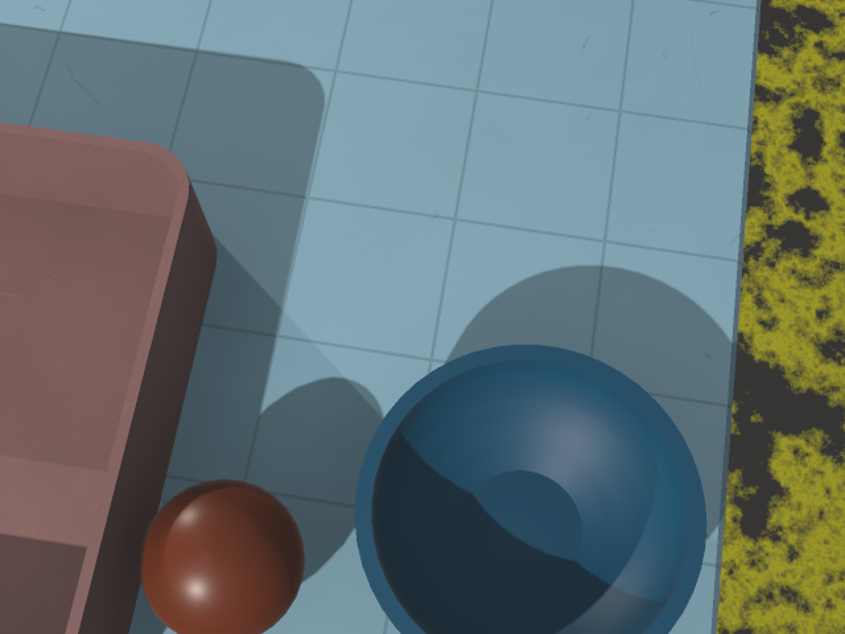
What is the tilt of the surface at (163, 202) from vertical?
0°
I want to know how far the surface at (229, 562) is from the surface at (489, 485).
8.2 cm
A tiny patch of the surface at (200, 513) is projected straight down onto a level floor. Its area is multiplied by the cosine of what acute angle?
26°
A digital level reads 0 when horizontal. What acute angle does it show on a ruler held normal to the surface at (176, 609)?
39°
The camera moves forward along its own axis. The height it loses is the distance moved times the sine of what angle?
69°
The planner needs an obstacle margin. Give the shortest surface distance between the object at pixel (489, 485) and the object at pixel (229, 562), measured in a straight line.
1.5 cm
